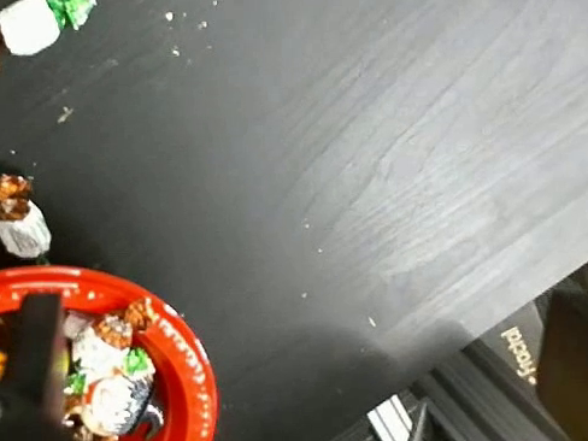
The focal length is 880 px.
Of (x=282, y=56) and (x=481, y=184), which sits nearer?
(x=282, y=56)

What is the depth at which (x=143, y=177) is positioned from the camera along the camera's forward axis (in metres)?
0.41

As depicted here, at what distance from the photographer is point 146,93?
391 millimetres

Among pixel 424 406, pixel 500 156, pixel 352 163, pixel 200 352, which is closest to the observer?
pixel 200 352

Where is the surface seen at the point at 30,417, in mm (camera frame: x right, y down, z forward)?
(-33, 25, 109)

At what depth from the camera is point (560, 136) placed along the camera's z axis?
494mm

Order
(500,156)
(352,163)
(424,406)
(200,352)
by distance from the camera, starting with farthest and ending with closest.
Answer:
(424,406) → (500,156) → (352,163) → (200,352)

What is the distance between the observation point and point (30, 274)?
347 mm

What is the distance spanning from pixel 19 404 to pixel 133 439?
32.2cm

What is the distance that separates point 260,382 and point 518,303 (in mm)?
157

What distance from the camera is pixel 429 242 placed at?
19.36 inches

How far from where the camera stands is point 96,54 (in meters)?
0.37

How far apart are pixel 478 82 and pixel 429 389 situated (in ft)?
0.72

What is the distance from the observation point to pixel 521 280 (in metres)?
0.53

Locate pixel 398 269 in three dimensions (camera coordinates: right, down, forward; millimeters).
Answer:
(54, 26, 492)

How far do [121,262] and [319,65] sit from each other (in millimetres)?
132

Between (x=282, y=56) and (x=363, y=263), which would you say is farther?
(x=363, y=263)

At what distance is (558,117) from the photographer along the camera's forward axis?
48.7 cm

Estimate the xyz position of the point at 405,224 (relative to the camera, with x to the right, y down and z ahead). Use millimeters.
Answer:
(56, 2, 480)

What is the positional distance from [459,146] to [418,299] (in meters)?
0.09

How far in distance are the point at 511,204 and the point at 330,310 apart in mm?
112

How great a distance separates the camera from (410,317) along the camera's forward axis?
0.51 meters
